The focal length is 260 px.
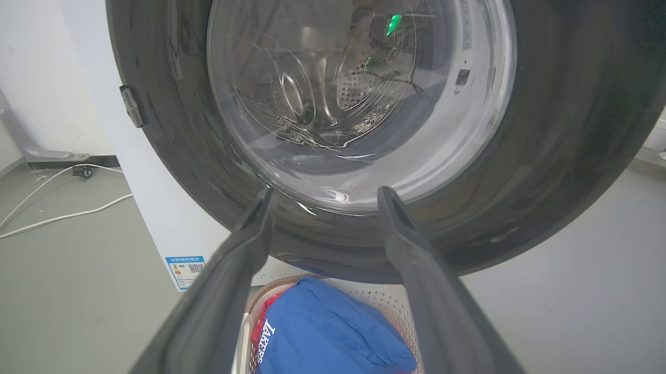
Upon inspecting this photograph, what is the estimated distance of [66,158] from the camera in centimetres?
88.9

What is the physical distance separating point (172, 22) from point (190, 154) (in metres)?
0.151

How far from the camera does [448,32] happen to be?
337mm

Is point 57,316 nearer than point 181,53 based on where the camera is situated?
No

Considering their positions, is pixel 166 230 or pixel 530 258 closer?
pixel 166 230

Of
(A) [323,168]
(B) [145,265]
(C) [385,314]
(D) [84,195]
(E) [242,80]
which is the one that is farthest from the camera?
(D) [84,195]

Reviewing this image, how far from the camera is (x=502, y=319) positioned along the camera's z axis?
1.866 ft

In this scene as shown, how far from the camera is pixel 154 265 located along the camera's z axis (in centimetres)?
63.3

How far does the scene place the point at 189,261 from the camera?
0.490 m

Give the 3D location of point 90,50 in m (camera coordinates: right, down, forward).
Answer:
(-0.267, -0.146, 0.271)

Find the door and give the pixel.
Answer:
(561, 155)

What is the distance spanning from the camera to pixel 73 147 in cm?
89.6

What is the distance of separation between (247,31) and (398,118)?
0.822ft

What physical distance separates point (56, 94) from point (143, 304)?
2.521ft

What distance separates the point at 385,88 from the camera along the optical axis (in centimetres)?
39.0

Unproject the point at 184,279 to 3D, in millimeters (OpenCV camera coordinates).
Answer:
(-301, 207, 522)

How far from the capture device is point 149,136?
307mm
